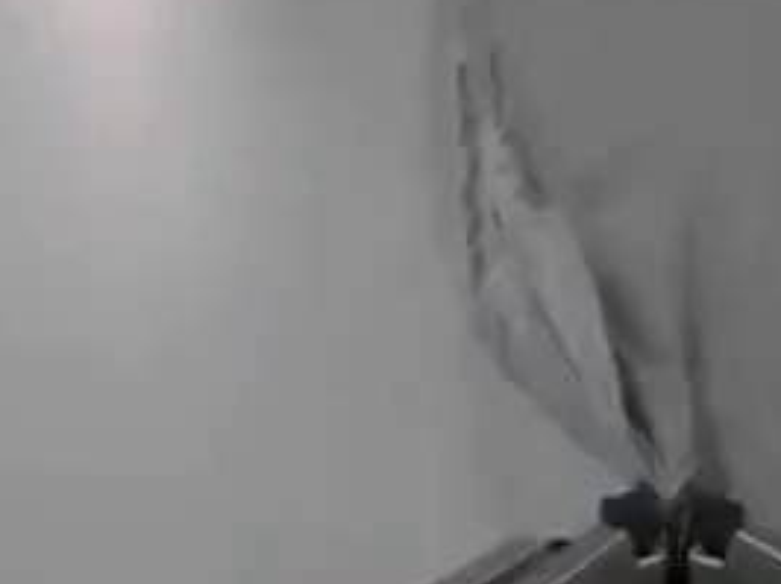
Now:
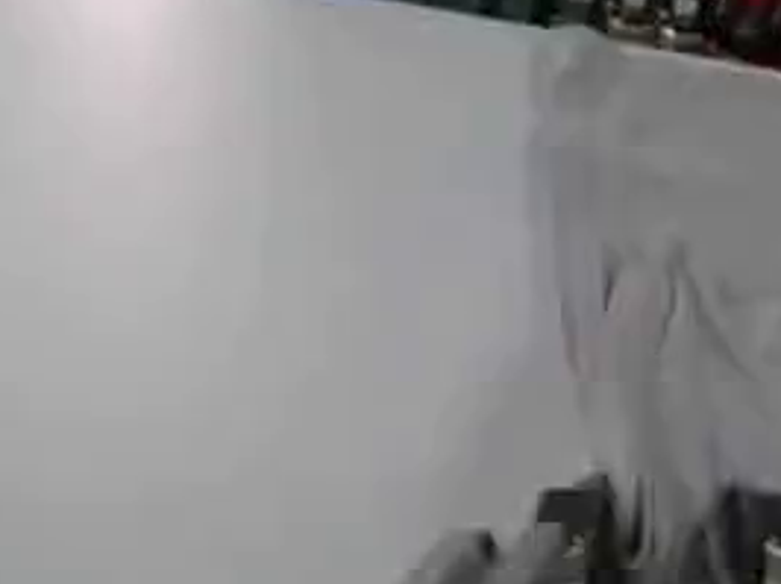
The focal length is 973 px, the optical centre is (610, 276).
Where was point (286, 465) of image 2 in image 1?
[232, 216]
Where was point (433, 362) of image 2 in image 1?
[341, 158]
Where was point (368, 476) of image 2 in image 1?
[290, 220]
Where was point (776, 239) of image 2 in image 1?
[620, 74]
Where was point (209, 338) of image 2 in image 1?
[176, 151]
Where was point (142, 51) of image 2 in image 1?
out of view
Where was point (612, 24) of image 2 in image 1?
out of view
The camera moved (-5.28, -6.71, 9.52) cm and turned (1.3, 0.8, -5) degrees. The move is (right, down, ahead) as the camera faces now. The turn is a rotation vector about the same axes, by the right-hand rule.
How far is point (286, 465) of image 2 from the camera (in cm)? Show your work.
In image 1: (232, 216)
Lens distortion: small
Corrected for the turn = (232, 216) rotated by (-1.3, -0.8, 5) degrees = (223, 204)
Disparity in y = 204 − 465 = -261 px
Pixels from centre = 204 − 276 = -72 px
Depth = (focal length × move down − pixels from centre × move ahead) / disparity = (973 × (-6.71) − (-72) × 9.52) / (-261) = (-6528.83 − (-685.44)) / (-261) = -5843.39 / (-261) = 22.4 cm
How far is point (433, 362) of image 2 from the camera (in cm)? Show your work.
In image 1: (341, 158)
Lens distortion: small
Corrected for the turn = (341, 158) rotated by (-1.3, -0.8, 5) degrees = (337, 156)
Disparity in y = 156 − 362 = -206 px
Pixels from centre = 156 − 276 = -120 px
Depth = (focal length × move down − pixels from centre × move ahead) / disparity = (973 × (-6.71) − (-120) × 9.52) / (-206) = (-6528.83 − (-1142.4)) / (-206) = -5386.43 / (-206) = 26.1 cm
